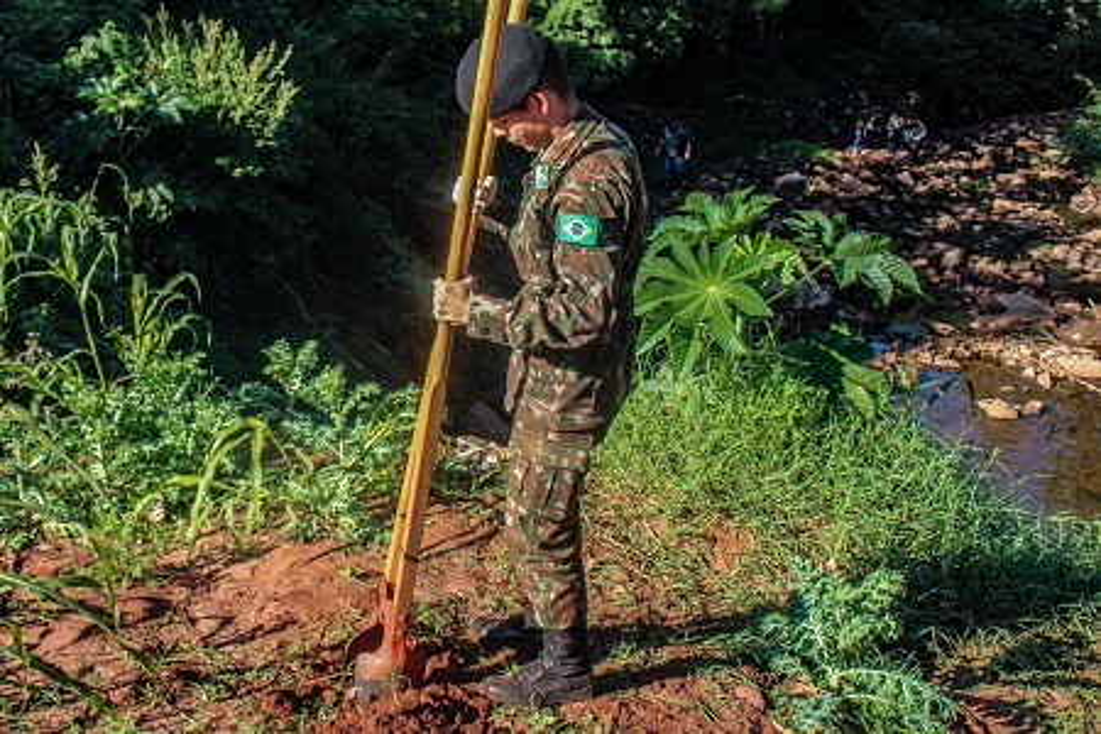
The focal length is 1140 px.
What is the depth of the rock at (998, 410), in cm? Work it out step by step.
Edges: (978, 408), (1020, 408)
Real size ≈ 26.8 cm
Size in pixels = 1020 − 978 = 42 px
Distance = focal length × real size / size in pixels = 1140 × 26.8 / 42 = 727.4 cm
